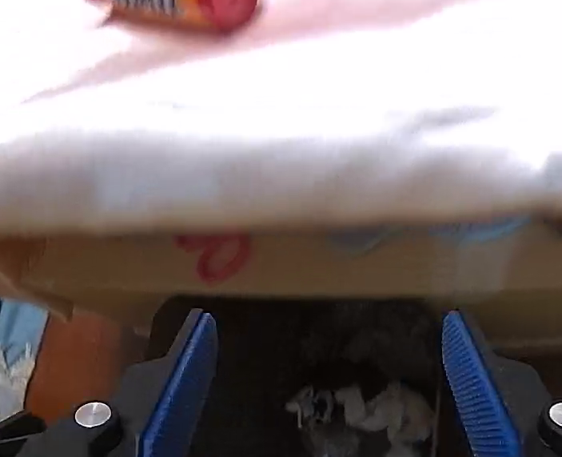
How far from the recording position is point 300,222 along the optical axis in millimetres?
156

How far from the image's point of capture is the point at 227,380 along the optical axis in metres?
0.412

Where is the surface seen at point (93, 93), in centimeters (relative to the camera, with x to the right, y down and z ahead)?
(-8.1, -5.6, 19.4)

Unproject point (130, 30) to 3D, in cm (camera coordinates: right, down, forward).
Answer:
(-7.1, -9.0, 20.9)

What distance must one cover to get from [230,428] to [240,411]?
0.81 inches

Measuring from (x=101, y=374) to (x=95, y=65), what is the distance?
1.683ft

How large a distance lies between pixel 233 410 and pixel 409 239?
0.770 feet

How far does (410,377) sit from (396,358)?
0.023 m

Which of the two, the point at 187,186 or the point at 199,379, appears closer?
the point at 199,379

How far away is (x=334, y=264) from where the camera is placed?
0.972 ft

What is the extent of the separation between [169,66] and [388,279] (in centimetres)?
17.2

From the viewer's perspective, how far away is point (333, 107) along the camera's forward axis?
0.472 ft

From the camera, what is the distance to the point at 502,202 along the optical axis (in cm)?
12.5

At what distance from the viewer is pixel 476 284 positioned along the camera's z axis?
25.9 centimetres

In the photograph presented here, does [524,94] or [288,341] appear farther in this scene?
[288,341]

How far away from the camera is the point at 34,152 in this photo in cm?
19.5

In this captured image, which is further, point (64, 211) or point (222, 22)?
point (64, 211)

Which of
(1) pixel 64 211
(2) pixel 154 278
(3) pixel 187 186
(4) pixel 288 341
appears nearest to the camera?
(3) pixel 187 186

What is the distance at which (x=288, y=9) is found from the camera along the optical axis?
6.74 inches

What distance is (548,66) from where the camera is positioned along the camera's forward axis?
0.394 feet

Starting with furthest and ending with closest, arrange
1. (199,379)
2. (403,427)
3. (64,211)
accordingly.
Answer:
(403,427) > (64,211) > (199,379)

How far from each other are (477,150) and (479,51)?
3.2 cm

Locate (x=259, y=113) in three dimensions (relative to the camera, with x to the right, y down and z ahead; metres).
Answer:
(-0.007, -0.036, 0.154)
